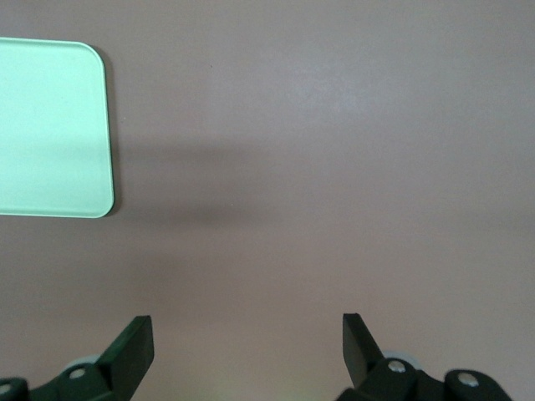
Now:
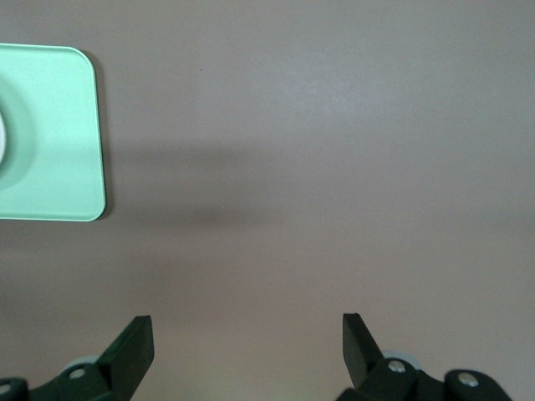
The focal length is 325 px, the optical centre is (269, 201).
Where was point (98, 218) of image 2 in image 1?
[105, 215]
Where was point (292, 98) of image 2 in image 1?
[302, 95]
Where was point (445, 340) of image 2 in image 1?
[451, 339]
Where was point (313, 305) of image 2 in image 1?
[320, 303]
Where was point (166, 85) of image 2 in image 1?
[176, 81]
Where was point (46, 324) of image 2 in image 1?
[52, 321]
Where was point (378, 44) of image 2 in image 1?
[389, 42]
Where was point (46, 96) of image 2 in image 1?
[55, 92]
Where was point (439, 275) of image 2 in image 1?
[446, 274]
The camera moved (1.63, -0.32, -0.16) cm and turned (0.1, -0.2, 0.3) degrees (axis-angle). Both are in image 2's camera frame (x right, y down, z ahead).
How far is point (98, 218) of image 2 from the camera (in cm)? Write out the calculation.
Same point in image 1: (105, 215)
Lens distortion: small
Corrected for the turn = (105, 215) rotated by (-0.1, 0.2, -0.3) degrees = (106, 216)
Disparity in x = 106 - 98 = 8 px, too small to triangulate
Depth by eye ≈ 53.8 cm
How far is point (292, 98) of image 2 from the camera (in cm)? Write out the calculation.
Same point in image 1: (302, 95)
Lens distortion: small
Corrected for the turn = (302, 95) rotated by (-0.1, 0.2, -0.3) degrees = (303, 95)
Disparity in x = 303 - 292 = 11 px
Pixels from centre = 303 - 269 = 34 px
Depth = (focal length * move right - pixels from centre * move ahead) / disparity = (325 * 1.63 - 34 * (-0.16)) / 11 = (529.75 - (-5.44)) / 11 = 535.19 / 11 = 48.7 cm
